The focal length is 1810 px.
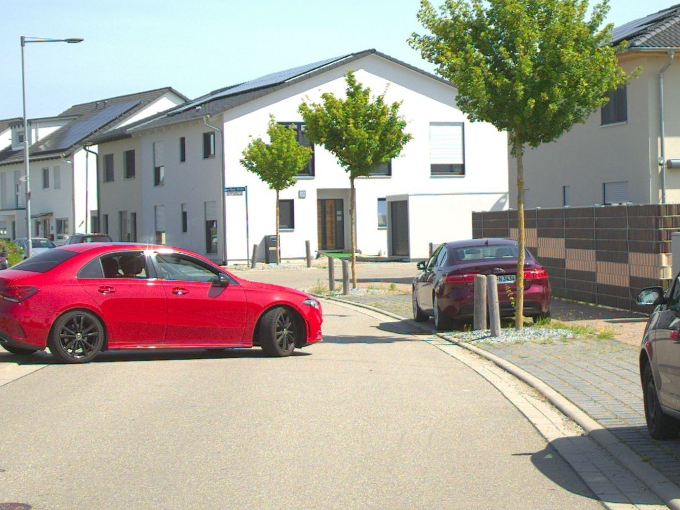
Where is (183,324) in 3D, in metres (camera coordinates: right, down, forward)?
(-1.87, 0.82, 21.63)

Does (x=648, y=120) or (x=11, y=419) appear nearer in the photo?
(x=11, y=419)

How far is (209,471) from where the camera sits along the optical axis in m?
11.4

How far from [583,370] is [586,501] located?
370 inches

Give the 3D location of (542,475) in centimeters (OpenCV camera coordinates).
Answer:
(125, 136, 1115)

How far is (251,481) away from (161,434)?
2.70 meters

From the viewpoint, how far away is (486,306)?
92.3 ft

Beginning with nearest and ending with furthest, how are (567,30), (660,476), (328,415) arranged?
(660,476) → (328,415) → (567,30)

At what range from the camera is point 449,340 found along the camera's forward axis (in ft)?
86.9

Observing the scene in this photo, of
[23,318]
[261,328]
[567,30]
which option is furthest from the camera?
[567,30]

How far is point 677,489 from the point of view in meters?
10.3

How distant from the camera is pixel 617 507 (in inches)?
385

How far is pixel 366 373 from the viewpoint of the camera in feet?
65.0

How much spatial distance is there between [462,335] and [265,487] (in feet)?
55.5

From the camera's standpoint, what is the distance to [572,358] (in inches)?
836

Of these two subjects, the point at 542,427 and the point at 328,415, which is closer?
the point at 542,427

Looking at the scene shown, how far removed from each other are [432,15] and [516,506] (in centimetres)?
1729

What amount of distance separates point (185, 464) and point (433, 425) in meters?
3.07

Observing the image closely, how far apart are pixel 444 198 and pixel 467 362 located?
47.7 m

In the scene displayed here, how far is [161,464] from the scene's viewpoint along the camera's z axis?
11609mm

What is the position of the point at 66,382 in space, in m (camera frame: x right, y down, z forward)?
(-2.75, 1.27, 18.21)

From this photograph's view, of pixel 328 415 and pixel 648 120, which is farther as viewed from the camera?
pixel 648 120

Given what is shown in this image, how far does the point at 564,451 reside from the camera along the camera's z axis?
12.5 m
